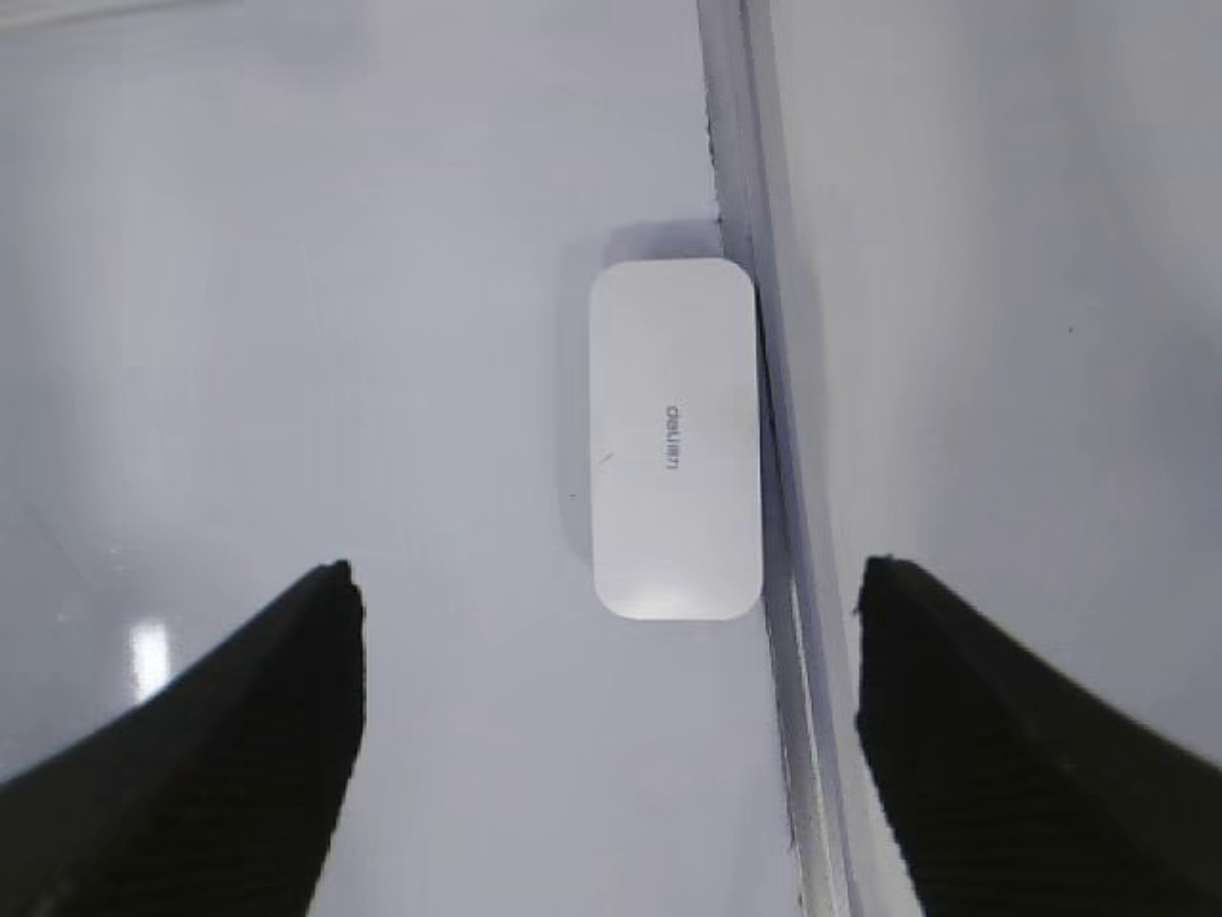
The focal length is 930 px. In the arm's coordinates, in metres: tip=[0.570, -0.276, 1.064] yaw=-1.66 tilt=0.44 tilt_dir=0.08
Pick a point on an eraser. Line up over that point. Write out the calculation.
Eraser: at (673, 440)
Spot straight below the gripper: (645, 497)
Error right in the image ≈ 0.011 m
Error up in the image ≈ 0.021 m
Image right, in the arm's axes = (cos(yaw), sin(yaw)) = (cos(-1.66), sin(-1.66)) = (-0.089, -0.996)
Image up, in the arm's axes = (-sin(yaw), cos(yaw)) = (0.996, -0.089)
Move = error right × image right + error up × image up = 0.011 × (-0.089, -0.996) + 0.021 × (0.996, -0.089) = (0.020, -0.013) m
Goal = tip + move = (0.570, -0.276) + (0.020, -0.013) = (0.590, -0.289) m
Length of the move = √(0.020² + (-0.013)²) = 0.024 m
Lined up before the move (within 0.02 m)? 0.024 ≥ 0.02, so no
